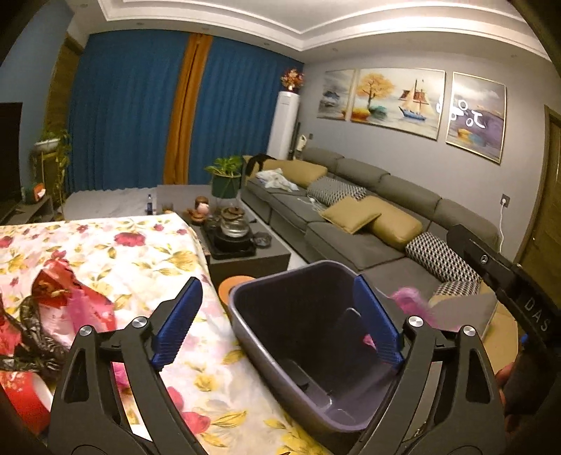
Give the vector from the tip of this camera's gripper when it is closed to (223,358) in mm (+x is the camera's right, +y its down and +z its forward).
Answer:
(-66, 129, 84)

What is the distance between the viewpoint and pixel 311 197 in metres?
2.336

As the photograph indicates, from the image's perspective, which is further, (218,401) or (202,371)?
(202,371)

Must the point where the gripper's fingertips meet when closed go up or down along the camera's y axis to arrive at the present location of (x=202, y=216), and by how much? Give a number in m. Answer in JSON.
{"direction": "up", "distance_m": 0.074}

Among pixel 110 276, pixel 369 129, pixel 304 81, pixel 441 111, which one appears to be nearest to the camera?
pixel 110 276

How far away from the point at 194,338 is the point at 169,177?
10.323ft

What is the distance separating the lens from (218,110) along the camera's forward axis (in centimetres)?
280.8

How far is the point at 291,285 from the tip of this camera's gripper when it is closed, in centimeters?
21.1

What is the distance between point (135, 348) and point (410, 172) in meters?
2.335

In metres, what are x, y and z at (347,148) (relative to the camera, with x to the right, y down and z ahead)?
(0.901, -0.963, 2.533)

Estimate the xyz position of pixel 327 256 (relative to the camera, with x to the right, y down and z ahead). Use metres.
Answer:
(0.355, 0.244, 1.499)

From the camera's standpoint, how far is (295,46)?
8.029 feet

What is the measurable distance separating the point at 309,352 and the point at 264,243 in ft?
2.581

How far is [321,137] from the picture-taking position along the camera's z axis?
293.2cm

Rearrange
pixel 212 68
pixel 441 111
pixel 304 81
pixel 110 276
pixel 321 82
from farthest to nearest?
pixel 304 81
pixel 321 82
pixel 212 68
pixel 441 111
pixel 110 276

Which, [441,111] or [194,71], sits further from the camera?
[194,71]

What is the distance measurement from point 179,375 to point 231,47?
3.689 m

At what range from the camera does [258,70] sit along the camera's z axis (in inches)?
109.40

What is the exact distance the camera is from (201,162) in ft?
9.917

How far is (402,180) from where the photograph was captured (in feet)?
5.983

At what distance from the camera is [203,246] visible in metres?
0.959

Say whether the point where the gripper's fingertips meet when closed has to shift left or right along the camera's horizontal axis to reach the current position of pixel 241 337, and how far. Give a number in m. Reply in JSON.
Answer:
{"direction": "left", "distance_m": 0.043}

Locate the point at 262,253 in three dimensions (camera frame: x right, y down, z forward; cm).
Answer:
(-8.3, 15.8, 110.0)

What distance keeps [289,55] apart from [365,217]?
3056mm

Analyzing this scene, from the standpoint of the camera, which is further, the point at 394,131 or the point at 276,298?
the point at 394,131

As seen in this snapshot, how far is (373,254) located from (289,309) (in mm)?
1205

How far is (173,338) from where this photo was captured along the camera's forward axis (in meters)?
0.072
